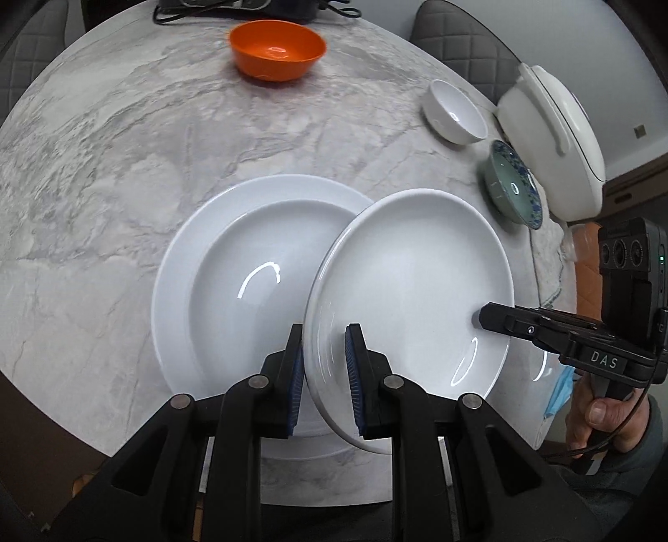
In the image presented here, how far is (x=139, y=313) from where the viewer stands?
0.532ft

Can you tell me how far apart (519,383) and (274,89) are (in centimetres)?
53.3

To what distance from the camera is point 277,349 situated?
19.6 centimetres

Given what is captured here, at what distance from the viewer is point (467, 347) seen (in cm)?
16.2

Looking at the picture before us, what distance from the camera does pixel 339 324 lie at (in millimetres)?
135

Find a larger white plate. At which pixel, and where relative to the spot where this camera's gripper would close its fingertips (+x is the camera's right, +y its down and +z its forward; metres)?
(234, 249), offset (-0.072, -0.049, 0.062)

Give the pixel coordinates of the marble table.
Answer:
(104, 166)

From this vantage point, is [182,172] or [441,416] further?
[182,172]

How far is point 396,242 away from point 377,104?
247 mm

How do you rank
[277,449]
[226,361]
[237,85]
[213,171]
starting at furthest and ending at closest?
1. [237,85]
2. [213,171]
3. [226,361]
4. [277,449]

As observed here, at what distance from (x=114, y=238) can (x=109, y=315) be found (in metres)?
0.065

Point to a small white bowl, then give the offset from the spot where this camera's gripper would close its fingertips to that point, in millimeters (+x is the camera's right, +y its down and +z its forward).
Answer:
(457, 111), offset (205, -282, 183)

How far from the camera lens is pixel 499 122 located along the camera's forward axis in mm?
435

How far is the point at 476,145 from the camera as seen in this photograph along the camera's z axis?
355 mm

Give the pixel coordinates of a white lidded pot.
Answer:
[555,138]

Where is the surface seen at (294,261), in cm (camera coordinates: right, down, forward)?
(-2.7, -0.6, 21.2)

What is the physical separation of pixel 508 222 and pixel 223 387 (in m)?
0.441

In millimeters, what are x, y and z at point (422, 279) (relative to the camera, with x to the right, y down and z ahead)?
(60, 7, 155)

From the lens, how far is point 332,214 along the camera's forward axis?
0.682 feet

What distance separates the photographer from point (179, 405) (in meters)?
0.064

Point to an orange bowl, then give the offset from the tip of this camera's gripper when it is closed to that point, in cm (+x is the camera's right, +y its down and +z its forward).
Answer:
[277,50], offset (-6.3, -31.0, 10.5)

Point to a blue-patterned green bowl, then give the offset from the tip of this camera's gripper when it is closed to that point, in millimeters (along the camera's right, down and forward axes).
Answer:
[513,183], offset (319, -179, 210)
